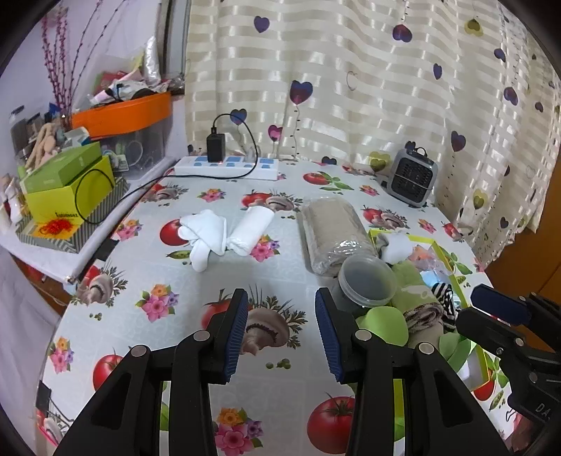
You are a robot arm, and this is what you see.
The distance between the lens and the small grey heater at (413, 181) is 45.0 centimeters.
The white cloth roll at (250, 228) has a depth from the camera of 32.0 centimeters.
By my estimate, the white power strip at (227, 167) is 47.0 centimeters from the camera.
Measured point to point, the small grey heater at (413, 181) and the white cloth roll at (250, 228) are 41.8 centimeters apart.
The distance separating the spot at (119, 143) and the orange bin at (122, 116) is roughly 9.8 centimeters.
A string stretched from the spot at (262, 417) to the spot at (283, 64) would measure 64.7 centimeters.
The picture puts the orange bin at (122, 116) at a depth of 32.7 centimeters.
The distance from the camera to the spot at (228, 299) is 25.1 centimeters.
